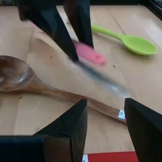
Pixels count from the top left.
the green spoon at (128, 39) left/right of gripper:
right
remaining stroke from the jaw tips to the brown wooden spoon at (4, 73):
88 mm
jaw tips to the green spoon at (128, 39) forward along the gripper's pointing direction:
187 mm
